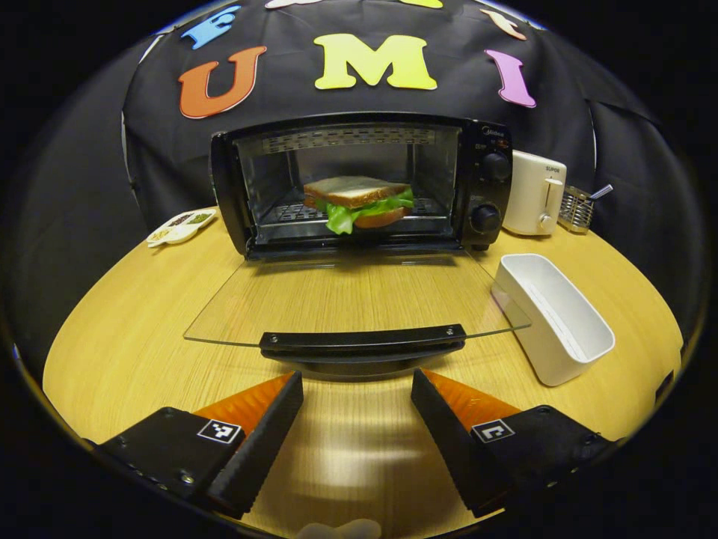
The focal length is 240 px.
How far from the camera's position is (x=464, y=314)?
200 mm

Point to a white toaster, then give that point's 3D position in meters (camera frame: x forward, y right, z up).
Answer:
(534, 193), at (0.266, 0.258, 0.129)

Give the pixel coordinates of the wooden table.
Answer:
[132, 352]

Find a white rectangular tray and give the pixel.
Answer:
(554, 318)

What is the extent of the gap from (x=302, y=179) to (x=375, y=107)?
31.7 centimetres

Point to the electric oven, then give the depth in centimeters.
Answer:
[363,180], 28.4 centimeters

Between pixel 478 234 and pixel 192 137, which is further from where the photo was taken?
pixel 192 137

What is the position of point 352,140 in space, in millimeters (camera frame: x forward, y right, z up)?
(259, -8, 184)

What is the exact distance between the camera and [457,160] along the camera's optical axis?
214mm

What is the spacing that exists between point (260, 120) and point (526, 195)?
0.627 metres

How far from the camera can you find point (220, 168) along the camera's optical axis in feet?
0.666

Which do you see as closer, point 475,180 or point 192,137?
point 475,180

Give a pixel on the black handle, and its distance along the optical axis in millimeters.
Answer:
(362, 343), 138 millimeters

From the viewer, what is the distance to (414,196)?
334 mm

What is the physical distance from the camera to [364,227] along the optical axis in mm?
261

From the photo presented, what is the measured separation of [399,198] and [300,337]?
18.8cm

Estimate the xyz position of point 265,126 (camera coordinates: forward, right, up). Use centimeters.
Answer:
(18.2, -9.1, 16.0)

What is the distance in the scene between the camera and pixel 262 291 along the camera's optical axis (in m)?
0.246

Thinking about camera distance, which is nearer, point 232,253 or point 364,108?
point 232,253

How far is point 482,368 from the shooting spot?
151 mm

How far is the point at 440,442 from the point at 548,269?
207mm

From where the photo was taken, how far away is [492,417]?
7.4 cm
